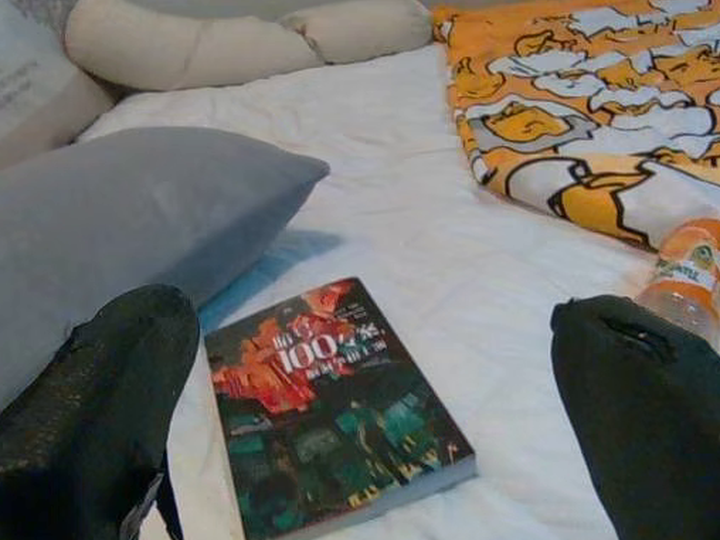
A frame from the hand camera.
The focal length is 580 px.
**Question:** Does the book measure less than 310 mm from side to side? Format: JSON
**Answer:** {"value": true}

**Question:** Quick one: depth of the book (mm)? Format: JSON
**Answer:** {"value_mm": 364}

